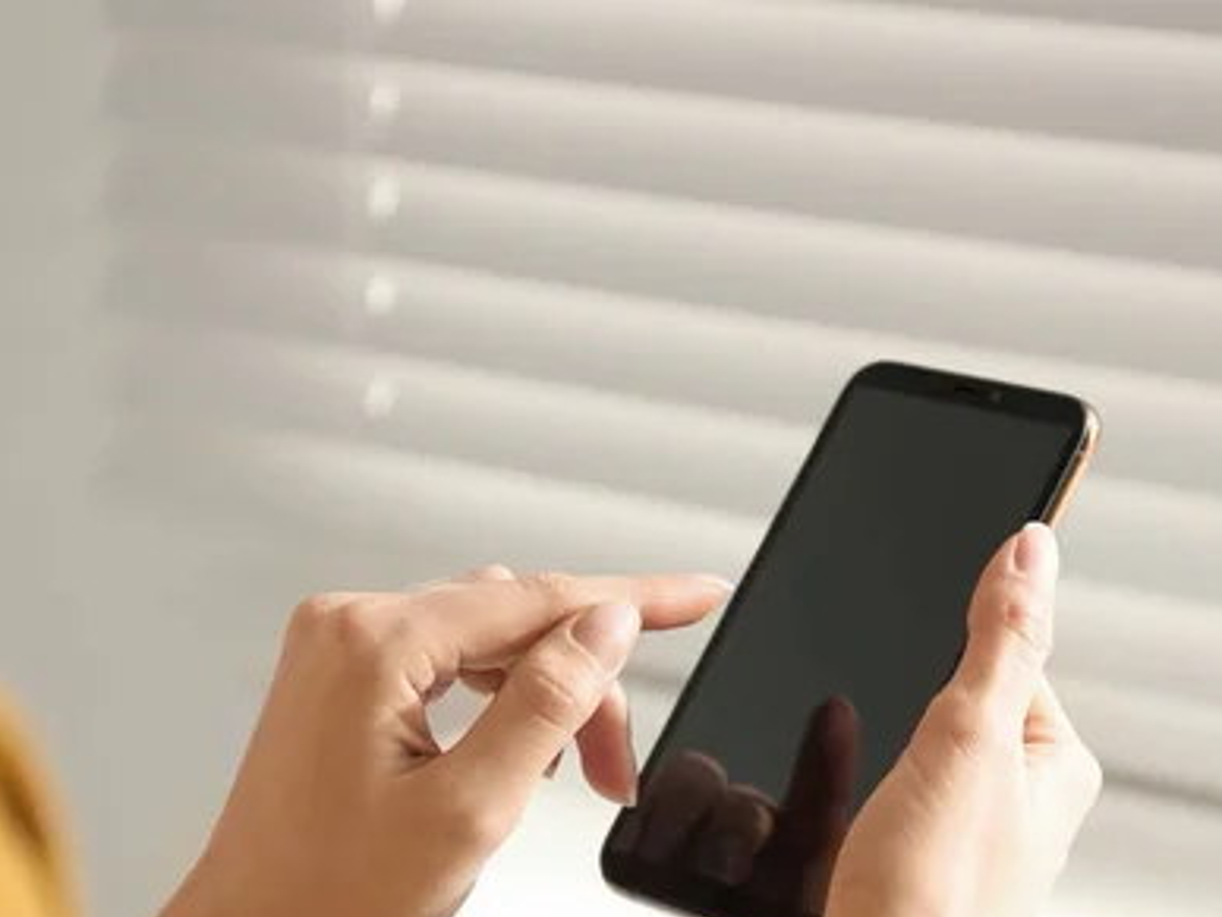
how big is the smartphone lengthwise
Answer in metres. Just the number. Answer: 0.146
